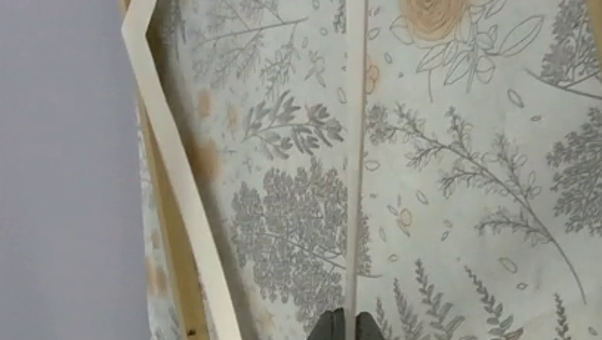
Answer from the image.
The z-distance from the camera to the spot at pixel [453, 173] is 248 millimeters.
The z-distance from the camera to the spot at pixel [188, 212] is 480 millimeters.
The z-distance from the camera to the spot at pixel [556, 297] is 208 millimeters.
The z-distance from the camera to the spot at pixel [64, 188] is 617 millimeters.
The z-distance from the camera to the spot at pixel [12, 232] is 600 millimeters.
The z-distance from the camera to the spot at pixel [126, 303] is 665 millimeters.
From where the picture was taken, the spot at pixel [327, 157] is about 324 millimeters away.
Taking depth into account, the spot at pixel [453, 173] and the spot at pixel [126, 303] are 500 millimeters apart.
